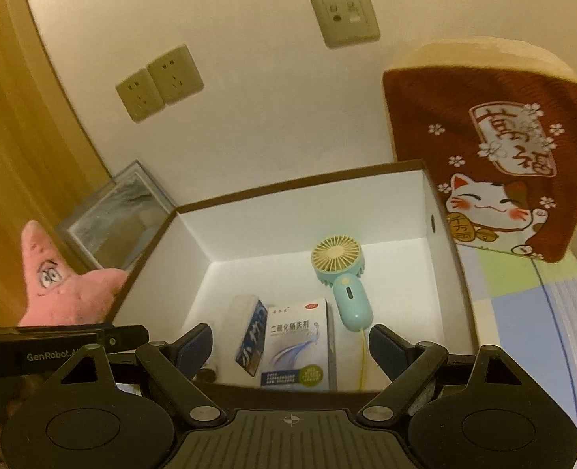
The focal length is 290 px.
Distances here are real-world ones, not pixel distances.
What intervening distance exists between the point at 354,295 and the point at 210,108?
1.282 feet

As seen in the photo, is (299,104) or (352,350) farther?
(299,104)

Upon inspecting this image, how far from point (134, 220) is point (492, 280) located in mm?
598

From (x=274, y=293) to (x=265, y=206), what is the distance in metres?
0.114

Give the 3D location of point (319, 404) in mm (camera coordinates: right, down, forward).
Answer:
(18, 96, 148)

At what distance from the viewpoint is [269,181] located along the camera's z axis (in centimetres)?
55.2

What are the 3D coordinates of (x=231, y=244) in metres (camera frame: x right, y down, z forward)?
(-0.085, 0.014, 0.435)

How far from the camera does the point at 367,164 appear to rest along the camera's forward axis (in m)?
0.500

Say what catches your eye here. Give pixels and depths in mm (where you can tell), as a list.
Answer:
- white box [445,285]
- small blue fan [341,276]: 325 mm
- smaller packet [249,335]: 280 mm
- checked worktop [528,301]: 240 mm
- carton [297,346]: 264 mm
- red cat cushion [497,149]: 234 mm

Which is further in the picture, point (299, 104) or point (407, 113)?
point (299, 104)

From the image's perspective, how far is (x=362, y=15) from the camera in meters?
0.336

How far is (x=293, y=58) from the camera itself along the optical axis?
1.318 feet

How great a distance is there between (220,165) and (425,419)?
21.53 inches

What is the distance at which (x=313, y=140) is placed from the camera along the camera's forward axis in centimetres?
48.9

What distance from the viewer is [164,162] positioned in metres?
0.550

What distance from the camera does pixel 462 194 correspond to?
29.0 cm

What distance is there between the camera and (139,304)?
32.0cm

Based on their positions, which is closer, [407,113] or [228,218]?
[407,113]
